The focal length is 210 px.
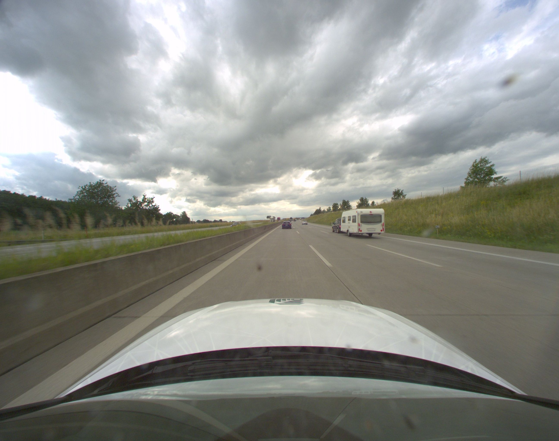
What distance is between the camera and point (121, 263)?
3.88 m

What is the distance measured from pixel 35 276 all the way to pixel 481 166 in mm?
47043

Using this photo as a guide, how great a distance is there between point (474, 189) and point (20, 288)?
3683 cm

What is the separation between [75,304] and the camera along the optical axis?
2.97 metres

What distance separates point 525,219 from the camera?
46.9 feet

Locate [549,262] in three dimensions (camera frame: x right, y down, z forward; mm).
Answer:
(9028, 1443, 7104)

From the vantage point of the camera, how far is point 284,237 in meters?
19.2

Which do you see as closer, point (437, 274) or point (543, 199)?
point (437, 274)

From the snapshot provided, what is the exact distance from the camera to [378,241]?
14.7 meters

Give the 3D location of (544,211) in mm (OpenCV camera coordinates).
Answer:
(18327, -563, 14663)

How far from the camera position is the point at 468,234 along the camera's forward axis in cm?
1730

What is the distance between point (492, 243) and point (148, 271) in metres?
16.7

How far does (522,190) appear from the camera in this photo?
19.8 metres

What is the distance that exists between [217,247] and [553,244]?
1795 cm

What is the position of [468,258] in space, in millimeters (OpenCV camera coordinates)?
(7100, 1474, 8044)

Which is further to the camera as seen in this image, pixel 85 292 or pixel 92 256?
pixel 92 256

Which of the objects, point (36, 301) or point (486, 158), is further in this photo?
point (486, 158)

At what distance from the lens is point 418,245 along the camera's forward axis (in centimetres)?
1203

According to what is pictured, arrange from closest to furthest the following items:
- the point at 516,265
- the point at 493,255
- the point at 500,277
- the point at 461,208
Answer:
1. the point at 500,277
2. the point at 516,265
3. the point at 493,255
4. the point at 461,208

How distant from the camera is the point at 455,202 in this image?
25.4m

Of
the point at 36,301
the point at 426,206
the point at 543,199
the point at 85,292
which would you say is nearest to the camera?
the point at 36,301

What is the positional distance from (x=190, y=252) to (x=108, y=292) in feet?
10.2

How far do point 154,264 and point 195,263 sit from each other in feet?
6.69
